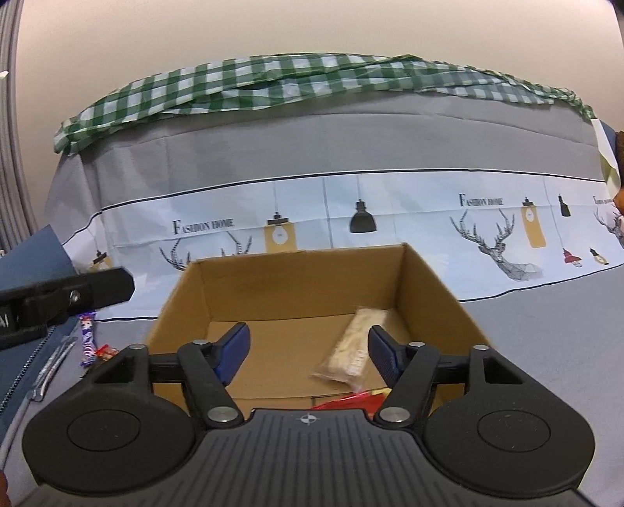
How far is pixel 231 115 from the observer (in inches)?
20.13

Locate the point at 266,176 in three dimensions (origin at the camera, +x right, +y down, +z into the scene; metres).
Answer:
(-0.084, -0.168, 0.552)

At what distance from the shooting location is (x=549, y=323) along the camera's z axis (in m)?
0.360

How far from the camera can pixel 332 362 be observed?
0.971 ft

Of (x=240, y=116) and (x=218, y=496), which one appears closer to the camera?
(x=218, y=496)

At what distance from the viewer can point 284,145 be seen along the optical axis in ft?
1.778

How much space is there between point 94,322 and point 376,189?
0.609m

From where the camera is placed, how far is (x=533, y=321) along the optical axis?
1.221ft

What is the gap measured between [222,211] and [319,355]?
0.358 meters

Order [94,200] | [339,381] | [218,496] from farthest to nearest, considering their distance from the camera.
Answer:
[94,200]
[339,381]
[218,496]

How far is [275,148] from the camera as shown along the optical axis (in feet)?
1.776

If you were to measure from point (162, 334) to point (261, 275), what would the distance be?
15.2 centimetres

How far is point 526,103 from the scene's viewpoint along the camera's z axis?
551 mm

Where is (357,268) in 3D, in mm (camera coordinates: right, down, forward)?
(61, 8, 369)

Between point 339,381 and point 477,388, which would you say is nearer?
point 477,388

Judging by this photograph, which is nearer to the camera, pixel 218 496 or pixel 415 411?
pixel 218 496

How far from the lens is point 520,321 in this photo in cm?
38.1

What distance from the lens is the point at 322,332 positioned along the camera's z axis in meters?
0.374

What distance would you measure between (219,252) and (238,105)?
296 mm

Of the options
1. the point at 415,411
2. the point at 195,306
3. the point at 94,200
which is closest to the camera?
the point at 415,411

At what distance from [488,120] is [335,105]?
0.390 metres

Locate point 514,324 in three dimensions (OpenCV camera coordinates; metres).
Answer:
(0.330, 0.101, 0.376)

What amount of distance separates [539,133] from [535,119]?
1.65 inches
